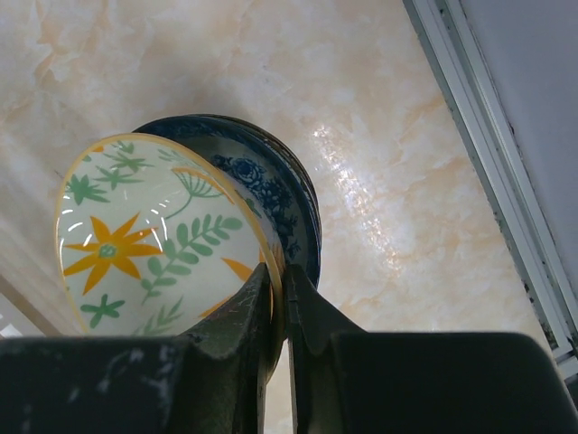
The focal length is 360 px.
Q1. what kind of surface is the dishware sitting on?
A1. Beige marble-look surface

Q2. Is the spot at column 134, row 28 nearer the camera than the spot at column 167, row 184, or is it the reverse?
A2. spot at column 167, row 184

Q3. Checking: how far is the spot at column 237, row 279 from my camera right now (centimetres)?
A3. 17.4

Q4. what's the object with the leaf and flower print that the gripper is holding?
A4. A plate or shallow bowl

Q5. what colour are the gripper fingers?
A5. The gripper fingers are black.

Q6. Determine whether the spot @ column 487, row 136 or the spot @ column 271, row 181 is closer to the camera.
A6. spot @ column 271, row 181

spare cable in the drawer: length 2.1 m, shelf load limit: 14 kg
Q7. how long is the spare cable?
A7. The spare cable is 2.1 m long.

